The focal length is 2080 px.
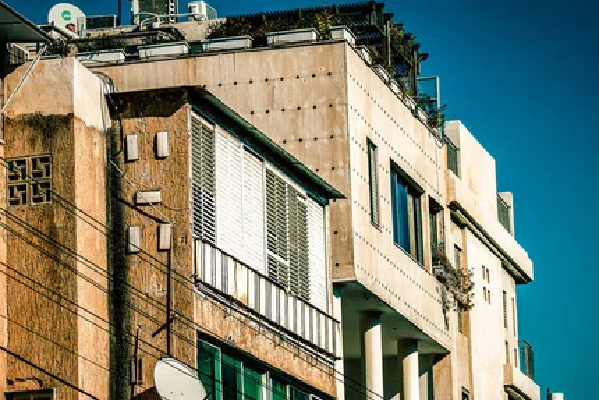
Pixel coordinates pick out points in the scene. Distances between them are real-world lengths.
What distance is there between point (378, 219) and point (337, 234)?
2483 mm

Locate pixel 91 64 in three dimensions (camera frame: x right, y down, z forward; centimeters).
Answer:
(-434, -282, 4337)

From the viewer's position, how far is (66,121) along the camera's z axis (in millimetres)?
34107

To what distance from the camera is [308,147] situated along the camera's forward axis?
4277 cm

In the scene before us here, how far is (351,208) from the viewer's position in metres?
42.2

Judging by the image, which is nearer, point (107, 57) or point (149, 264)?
point (149, 264)

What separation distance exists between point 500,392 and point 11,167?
25240mm

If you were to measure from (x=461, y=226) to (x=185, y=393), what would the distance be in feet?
71.4

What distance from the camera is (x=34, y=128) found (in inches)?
1346

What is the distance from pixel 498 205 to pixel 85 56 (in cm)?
1851

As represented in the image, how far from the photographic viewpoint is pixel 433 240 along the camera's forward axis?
1950 inches

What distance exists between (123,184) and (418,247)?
14.6 metres

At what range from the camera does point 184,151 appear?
34.3 metres

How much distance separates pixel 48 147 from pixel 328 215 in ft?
28.3

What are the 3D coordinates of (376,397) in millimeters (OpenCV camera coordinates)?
(1640, 4195, 44123)

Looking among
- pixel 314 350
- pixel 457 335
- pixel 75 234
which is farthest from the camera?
pixel 457 335

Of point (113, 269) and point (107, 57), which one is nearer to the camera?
point (113, 269)

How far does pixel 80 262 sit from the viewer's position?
33391 millimetres

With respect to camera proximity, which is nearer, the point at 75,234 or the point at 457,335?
the point at 75,234

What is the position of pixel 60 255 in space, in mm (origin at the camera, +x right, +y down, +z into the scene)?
(-3851, 898, 33514)

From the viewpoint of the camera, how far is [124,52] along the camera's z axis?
44.6 m

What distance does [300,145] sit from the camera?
4277 centimetres

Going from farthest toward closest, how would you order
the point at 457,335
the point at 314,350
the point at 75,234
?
the point at 457,335 → the point at 314,350 → the point at 75,234
